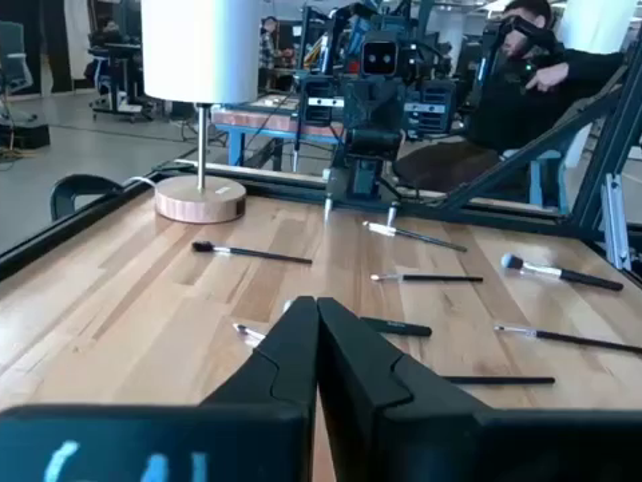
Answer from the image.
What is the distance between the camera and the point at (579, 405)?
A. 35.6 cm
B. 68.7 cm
A
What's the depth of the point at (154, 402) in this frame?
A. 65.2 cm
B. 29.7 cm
B
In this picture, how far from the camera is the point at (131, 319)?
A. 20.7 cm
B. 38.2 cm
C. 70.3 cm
B
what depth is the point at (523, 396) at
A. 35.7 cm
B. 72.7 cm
A
